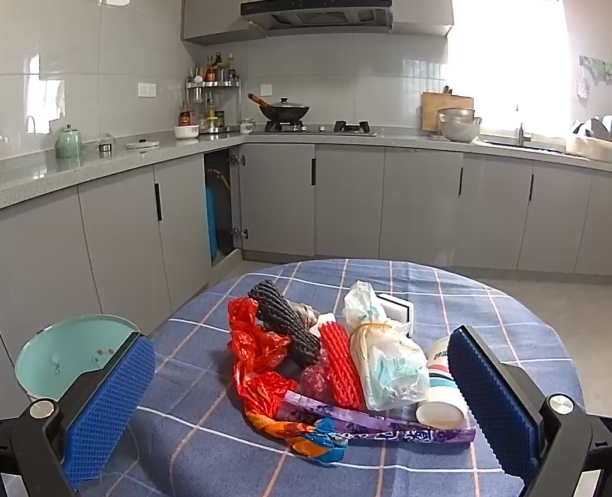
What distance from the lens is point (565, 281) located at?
1.833 meters

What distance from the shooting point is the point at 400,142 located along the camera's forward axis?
180.1 centimetres

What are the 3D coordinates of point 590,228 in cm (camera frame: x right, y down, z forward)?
(172.3, -9.3, 167.7)

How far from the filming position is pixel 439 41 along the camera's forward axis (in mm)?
2035

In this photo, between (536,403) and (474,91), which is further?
(474,91)

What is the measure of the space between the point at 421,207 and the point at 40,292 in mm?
1798

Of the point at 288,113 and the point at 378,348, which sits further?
the point at 288,113

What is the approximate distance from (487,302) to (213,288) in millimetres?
475

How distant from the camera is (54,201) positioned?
2.674ft

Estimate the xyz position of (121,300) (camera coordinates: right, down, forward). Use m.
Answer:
(-0.654, 0.192, 1.160)

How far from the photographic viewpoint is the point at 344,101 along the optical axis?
2.309 meters

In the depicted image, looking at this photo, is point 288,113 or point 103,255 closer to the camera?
point 103,255

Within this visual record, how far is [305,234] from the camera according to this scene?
6.952 ft

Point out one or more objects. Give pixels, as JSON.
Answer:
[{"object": "red foam net", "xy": [340, 365]}, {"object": "black foam net", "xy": [285, 321]}]

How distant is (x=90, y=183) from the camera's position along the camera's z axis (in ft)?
3.110

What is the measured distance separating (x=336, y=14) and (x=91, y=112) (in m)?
1.546

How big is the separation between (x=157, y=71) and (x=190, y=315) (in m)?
2.004

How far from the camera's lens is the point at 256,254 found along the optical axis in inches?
88.22
